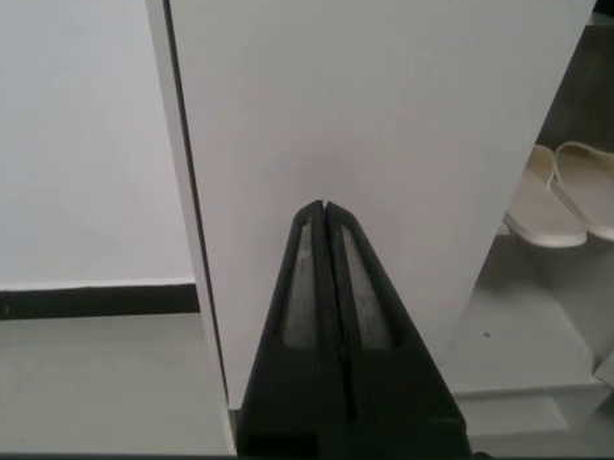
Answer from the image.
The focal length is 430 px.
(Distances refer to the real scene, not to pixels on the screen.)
The spot at pixel (x=567, y=274) lies at a distance from the spot at pixel (x=254, y=59) of about 652 millimeters.
Relative to the camera, the spot at pixel (x=157, y=280) sits at a depth of 815 millimeters.
In terms of distance to the camera, between the spot at pixel (x=94, y=92) and the spot at pixel (x=463, y=71) the larger belongs to the spot at pixel (x=94, y=92).
From the camera's viewpoint, the closer of the spot at pixel (x=254, y=59) and the spot at pixel (x=99, y=67) is the spot at pixel (x=254, y=59).
The spot at pixel (x=567, y=274) sits 706 millimeters from the camera.
As the crow flies, the spot at pixel (x=157, y=280) to the spot at pixel (x=94, y=92) is 370 millimeters.
